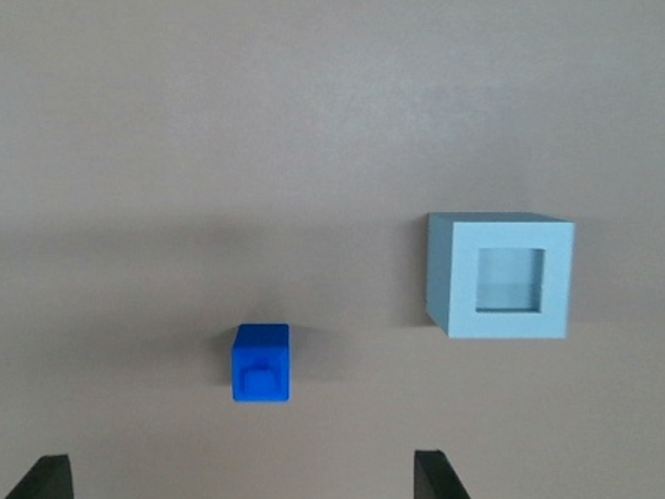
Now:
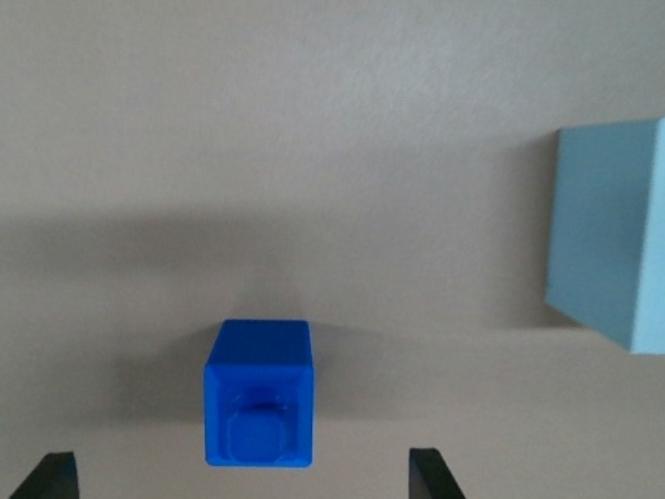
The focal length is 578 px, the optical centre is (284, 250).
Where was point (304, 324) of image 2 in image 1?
[286, 326]
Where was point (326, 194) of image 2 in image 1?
[297, 251]
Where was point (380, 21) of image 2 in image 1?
[325, 155]
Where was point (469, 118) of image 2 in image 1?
[377, 208]
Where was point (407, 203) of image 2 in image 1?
[343, 255]
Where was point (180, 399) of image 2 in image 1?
[213, 369]
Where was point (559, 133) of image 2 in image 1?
[428, 216]
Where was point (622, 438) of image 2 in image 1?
[474, 391]
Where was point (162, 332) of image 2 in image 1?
[203, 330]
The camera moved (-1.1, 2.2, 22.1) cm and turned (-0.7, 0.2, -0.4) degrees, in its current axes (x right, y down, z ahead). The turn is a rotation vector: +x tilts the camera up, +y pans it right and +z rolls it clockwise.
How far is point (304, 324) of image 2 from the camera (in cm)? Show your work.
In image 1: (286, 326)
Lens distortion: small
Corrected for the turn = (286, 326) rotated by (0.7, -0.2, 0.4) degrees = (283, 319)
Shift in x = 283 - 304 = -21 px
Pixels from centre = 283 - 284 = -1 px
Depth = (focal length * move right - pixels from centre * move ahead) / shift = (578 * (-1.1) - (-1) * 22.1) / (-21) = (-635.8 - (-22.1)) / (-21) = -613.7 / (-21) = 29.2 cm
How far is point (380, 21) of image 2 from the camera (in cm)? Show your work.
In image 1: (325, 155)
Lens distortion: small
Corrected for the turn = (325, 155) rotated by (0.7, -0.2, 0.4) degrees = (324, 148)
Shift in y = 148 - 21 = 127 px
Pixels from centre = 148 - 250 = -102 px
Depth = (focal length * move down - pixels from centre * move ahead) / shift = (578 * 2.2 - (-102) * 22.1) / 127 = (1271.6 - (-2254.2)) / 127 = 3525.8 / 127 = 27.8 cm
